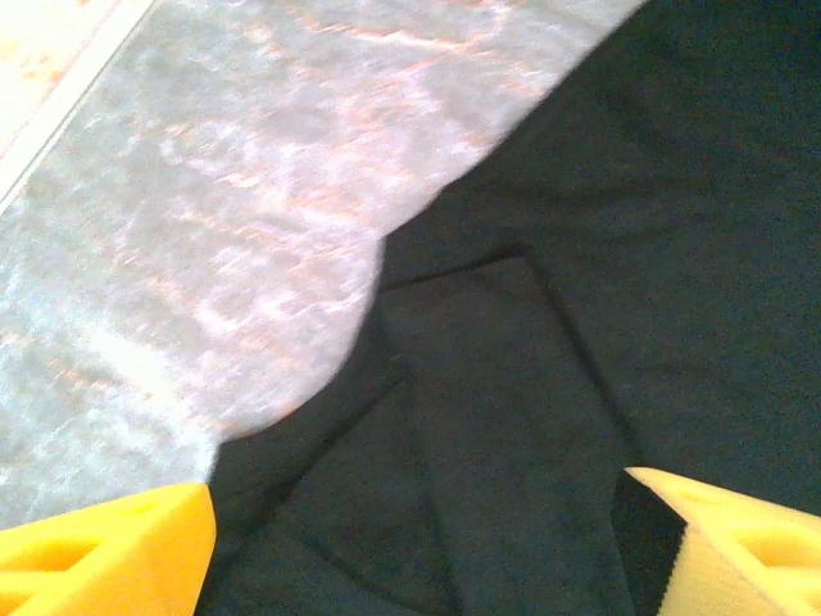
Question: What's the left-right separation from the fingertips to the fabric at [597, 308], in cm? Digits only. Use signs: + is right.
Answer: 7.7

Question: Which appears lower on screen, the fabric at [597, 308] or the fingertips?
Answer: the fingertips

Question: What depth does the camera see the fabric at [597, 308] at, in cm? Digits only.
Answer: 21.0

